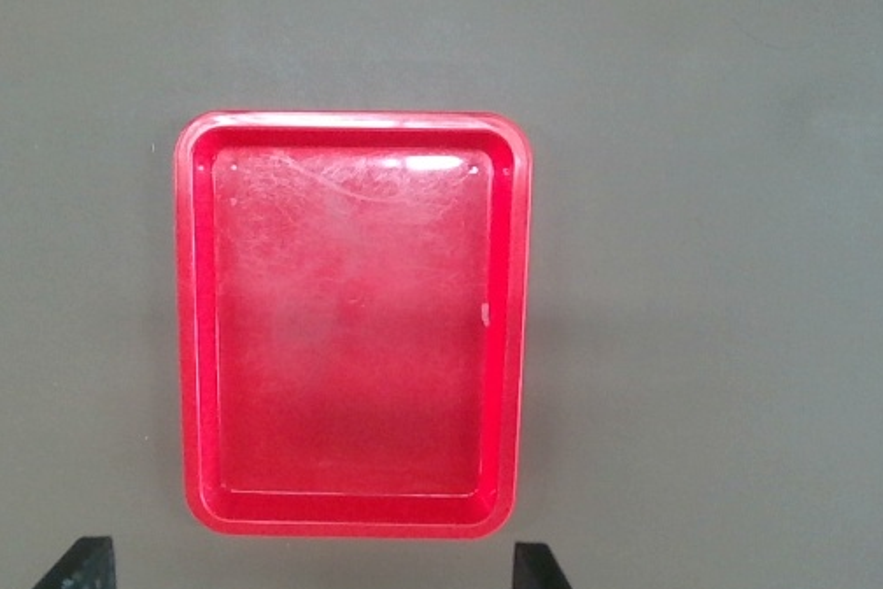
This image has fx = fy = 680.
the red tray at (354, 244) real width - 0.26 meters
